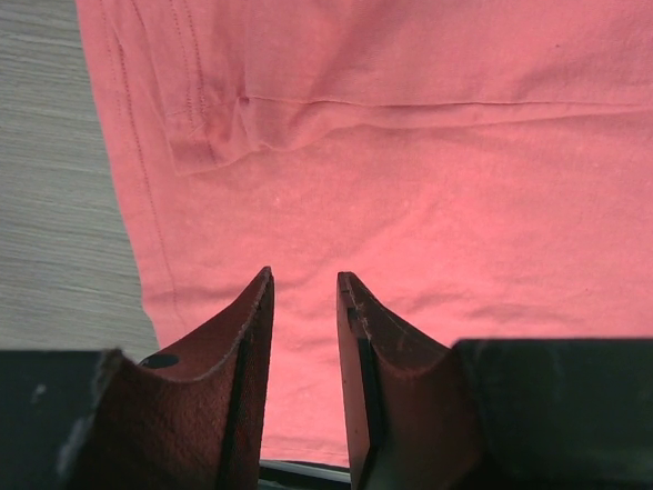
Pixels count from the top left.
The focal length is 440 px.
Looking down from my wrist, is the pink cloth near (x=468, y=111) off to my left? No
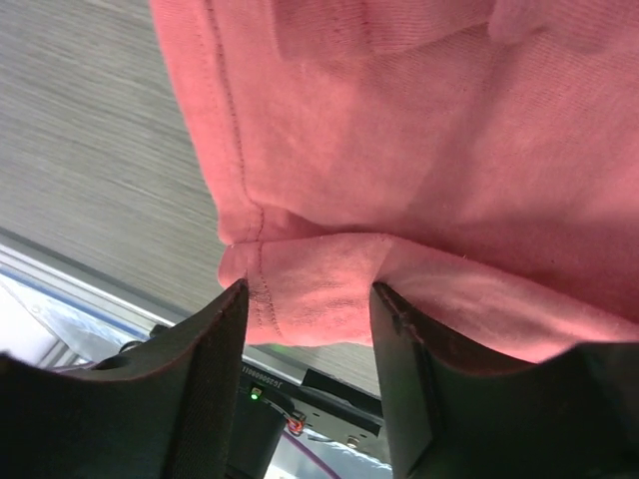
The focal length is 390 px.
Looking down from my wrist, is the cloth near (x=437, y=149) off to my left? No
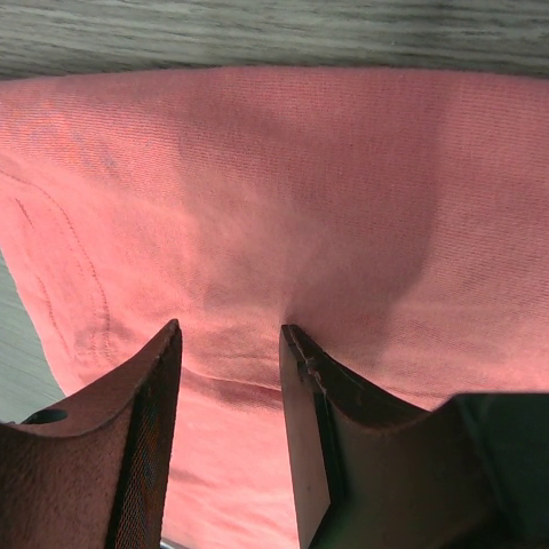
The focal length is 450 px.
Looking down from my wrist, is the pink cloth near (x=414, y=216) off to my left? No
